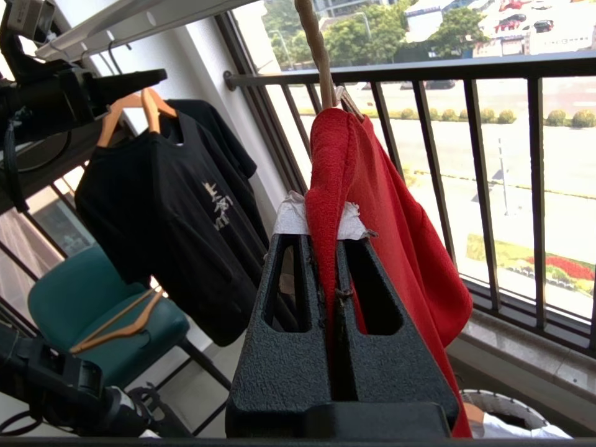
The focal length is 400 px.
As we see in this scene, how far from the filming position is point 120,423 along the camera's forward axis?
65.5 cm

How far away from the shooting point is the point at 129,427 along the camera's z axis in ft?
2.20

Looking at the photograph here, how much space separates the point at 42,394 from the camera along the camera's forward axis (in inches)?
22.93

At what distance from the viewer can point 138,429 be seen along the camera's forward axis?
680 mm

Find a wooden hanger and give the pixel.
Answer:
(151, 110)

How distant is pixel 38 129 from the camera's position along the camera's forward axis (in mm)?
432
